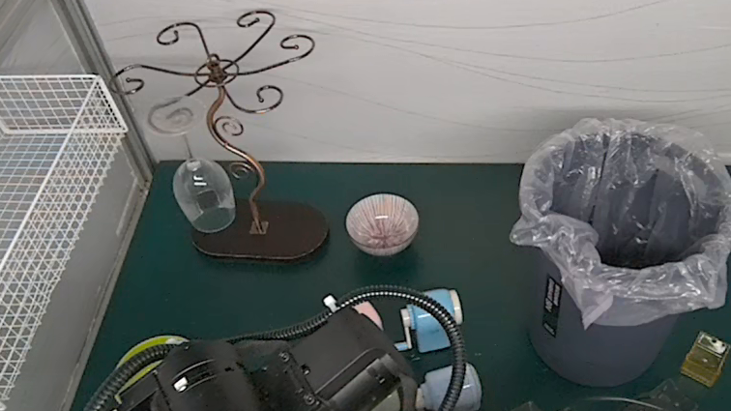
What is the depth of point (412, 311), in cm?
96.0
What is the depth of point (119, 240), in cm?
118.5
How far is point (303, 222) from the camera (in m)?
1.134
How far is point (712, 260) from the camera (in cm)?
75.4
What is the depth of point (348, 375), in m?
0.452
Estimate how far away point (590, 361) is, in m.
0.983
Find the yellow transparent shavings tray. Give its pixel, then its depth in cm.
(706, 358), 99.5 cm
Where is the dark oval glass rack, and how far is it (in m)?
(294, 232), 1.133 m
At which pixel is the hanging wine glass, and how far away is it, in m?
(203, 193), 0.914 m
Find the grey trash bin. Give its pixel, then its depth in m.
(567, 353), 0.980 m
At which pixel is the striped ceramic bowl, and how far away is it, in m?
(381, 223), 1.135 m
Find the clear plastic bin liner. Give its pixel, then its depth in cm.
(630, 217), 97.3 cm
